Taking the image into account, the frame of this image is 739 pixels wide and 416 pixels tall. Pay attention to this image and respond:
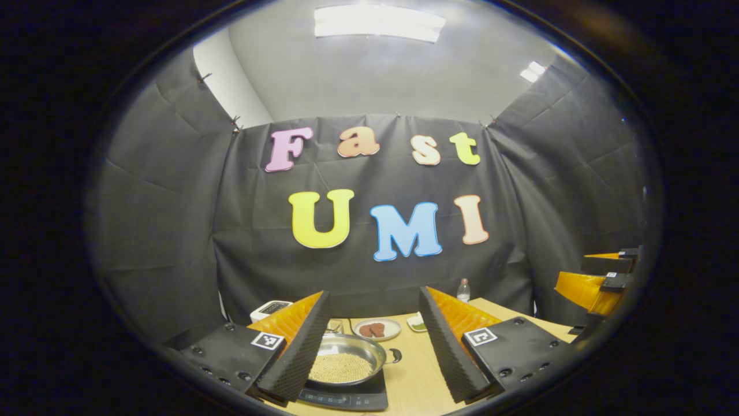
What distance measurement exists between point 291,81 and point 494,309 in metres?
3.21

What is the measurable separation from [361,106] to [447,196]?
2.21 meters

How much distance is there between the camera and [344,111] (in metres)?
2.47

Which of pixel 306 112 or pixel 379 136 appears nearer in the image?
pixel 379 136

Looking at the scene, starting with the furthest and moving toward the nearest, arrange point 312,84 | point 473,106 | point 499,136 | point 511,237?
point 473,106, point 312,84, point 499,136, point 511,237

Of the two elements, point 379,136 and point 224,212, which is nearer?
point 224,212

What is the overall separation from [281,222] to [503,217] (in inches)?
52.40

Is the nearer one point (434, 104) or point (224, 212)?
point (224, 212)

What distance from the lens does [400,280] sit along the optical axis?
2.952ft

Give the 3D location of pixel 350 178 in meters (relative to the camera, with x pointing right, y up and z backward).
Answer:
(-0.104, 0.206, -1.033)

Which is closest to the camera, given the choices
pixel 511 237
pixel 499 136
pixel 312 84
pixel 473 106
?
pixel 511 237

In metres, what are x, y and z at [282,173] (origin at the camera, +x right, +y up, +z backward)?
(-0.524, 0.257, -1.005)

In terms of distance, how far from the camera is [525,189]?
2.702 ft

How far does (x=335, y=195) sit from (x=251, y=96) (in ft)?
7.44

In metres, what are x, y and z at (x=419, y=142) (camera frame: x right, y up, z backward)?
(0.340, 0.522, -1.135)

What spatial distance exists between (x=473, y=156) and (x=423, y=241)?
2.678 ft

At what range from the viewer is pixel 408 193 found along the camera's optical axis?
1035mm

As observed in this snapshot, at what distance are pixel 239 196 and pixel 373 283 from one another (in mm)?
967

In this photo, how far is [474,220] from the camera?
3.245 feet

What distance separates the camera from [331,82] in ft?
6.11

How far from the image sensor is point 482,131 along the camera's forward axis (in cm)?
121.6

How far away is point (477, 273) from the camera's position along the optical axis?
0.90 m

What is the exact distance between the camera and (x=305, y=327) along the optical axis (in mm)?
82
